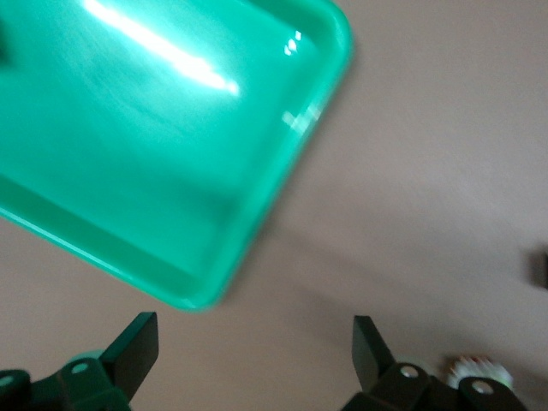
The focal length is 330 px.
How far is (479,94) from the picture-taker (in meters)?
0.24

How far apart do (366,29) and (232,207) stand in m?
0.17

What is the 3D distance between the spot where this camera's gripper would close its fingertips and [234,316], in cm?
14.0

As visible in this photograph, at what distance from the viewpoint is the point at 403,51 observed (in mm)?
241

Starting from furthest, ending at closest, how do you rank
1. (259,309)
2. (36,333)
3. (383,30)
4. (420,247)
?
(36,333) > (259,309) > (420,247) > (383,30)

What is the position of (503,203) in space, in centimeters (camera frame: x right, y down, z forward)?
(18.0, -0.5, 26.1)

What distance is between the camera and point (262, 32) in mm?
243

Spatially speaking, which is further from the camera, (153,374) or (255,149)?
(153,374)

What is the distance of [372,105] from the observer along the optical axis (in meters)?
0.25

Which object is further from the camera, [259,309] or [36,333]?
[36,333]

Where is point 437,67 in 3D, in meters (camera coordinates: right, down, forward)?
(0.118, -0.104, 0.242)

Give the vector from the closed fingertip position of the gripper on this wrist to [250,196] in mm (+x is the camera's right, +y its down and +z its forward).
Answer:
(-10, -72, 96)

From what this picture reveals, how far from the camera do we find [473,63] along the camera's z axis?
9.44 inches

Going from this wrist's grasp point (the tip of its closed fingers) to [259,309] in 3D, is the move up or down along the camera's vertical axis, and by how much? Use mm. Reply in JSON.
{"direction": "down", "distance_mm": 27}

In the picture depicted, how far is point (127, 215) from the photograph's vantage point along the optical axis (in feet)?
0.92

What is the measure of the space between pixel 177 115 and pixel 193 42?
5.5cm

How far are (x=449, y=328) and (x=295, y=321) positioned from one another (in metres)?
0.13

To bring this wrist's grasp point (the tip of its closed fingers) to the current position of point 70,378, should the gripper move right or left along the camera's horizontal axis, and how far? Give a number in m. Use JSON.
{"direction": "left", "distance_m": 0.052}

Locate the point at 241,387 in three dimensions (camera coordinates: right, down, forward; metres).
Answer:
(-0.033, 0.170, 0.314)

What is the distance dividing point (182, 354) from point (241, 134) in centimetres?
21.1

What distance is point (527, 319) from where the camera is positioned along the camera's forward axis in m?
0.28

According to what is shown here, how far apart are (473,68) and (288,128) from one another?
141mm

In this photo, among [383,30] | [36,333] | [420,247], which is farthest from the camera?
[36,333]

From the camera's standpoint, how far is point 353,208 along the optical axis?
0.27 m

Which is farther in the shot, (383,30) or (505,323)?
(505,323)

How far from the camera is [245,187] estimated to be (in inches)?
10.55

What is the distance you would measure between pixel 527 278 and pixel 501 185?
0.09m
